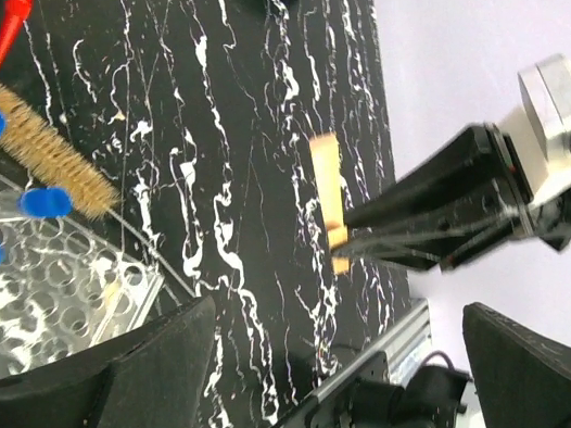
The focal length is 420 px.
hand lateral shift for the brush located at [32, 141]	Left 17.5 cm
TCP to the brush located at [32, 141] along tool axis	11.8 cm
